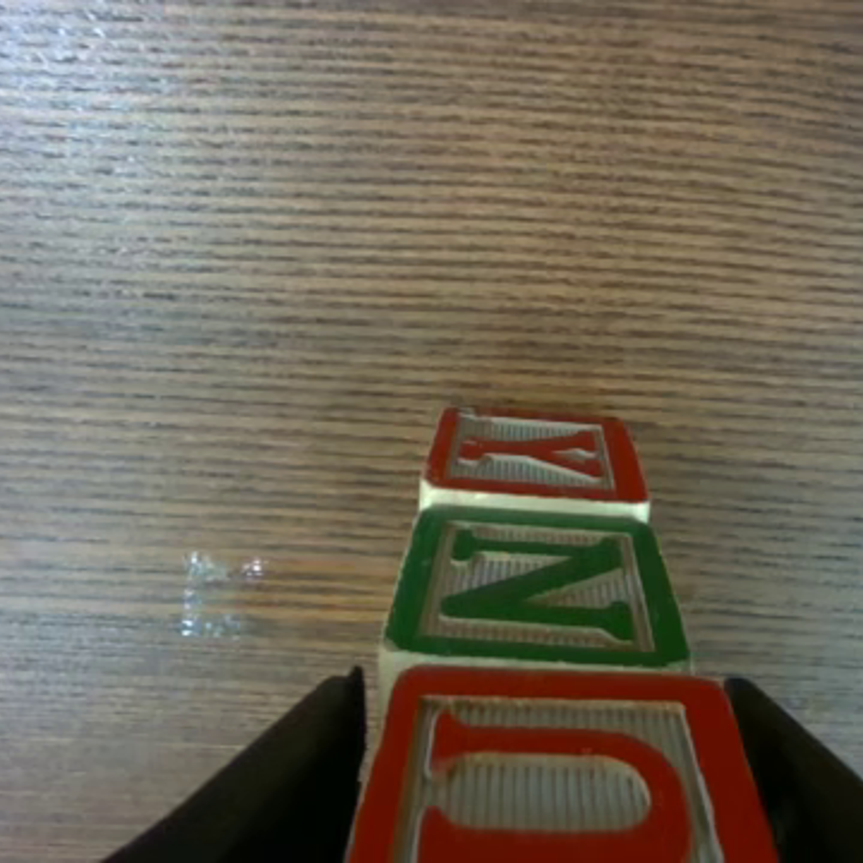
Lining the jaws up with the small whitish wooden letter cube at [533, 588] requires a translation of 0.0 cm left and 2.1 cm up.
